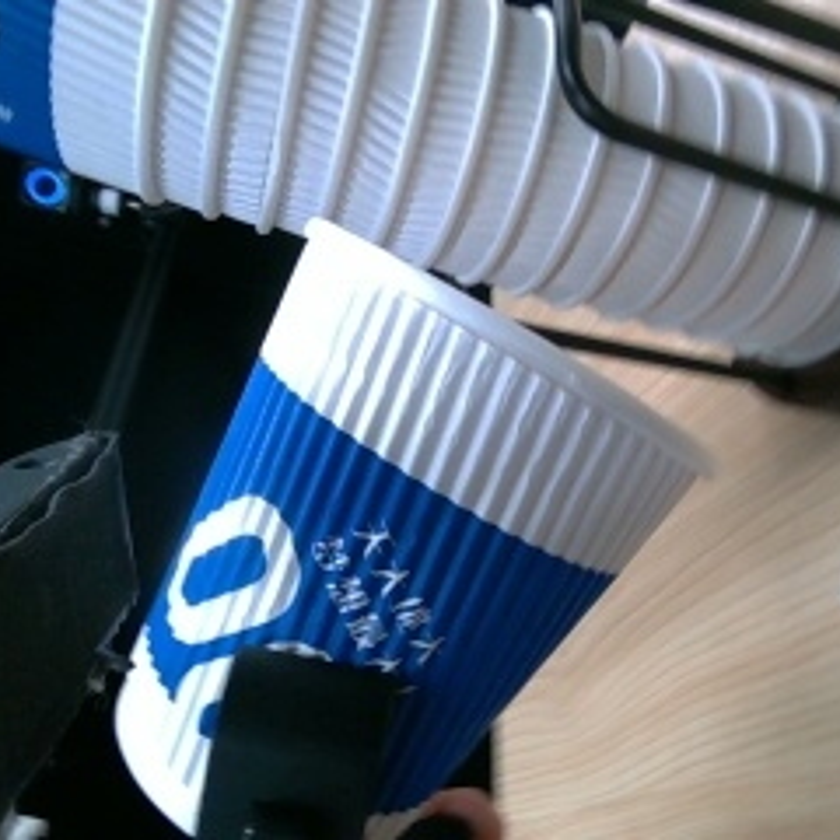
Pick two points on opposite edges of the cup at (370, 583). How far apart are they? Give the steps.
Actual size ~ 5.1 cm
Opposite edges: (200, 498), (538, 667)
Size in pixels = sqrt((538 - 200)**2 + (667 - 498)**2) = 378 px
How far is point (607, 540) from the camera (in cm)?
9.5
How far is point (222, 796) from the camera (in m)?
0.09
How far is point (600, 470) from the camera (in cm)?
8.9
